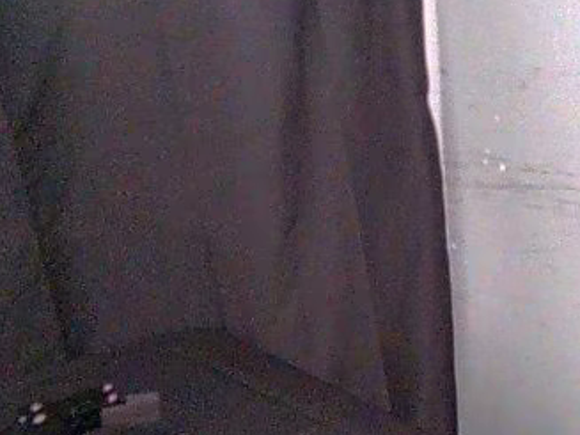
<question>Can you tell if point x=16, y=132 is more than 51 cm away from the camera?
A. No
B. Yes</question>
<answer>B</answer>
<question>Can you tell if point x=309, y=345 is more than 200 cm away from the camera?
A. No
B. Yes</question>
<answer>A</answer>
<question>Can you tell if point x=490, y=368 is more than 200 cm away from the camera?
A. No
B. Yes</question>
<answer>A</answer>
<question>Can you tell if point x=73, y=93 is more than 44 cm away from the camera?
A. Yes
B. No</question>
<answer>A</answer>
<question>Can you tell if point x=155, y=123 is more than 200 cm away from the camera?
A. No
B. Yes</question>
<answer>A</answer>
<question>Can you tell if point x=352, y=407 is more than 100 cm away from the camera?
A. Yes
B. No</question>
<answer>B</answer>
